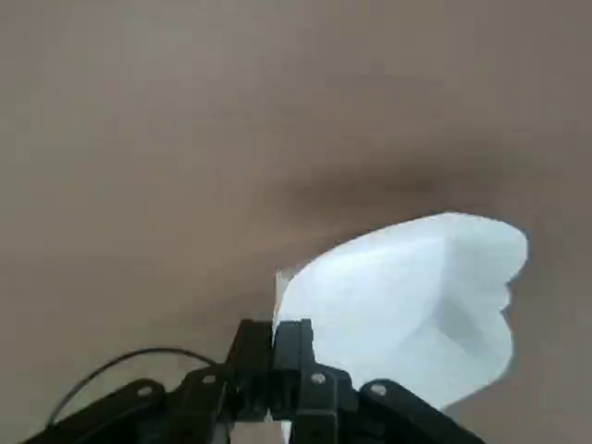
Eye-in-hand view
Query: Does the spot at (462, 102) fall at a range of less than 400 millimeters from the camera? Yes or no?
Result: Yes.
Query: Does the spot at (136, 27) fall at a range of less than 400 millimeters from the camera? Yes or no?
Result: Yes.
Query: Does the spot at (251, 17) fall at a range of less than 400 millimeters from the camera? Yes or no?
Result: Yes.
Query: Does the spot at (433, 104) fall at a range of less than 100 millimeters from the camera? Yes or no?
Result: No.
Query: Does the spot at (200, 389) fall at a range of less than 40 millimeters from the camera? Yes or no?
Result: No.
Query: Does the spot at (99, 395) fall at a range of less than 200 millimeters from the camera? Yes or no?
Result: No.
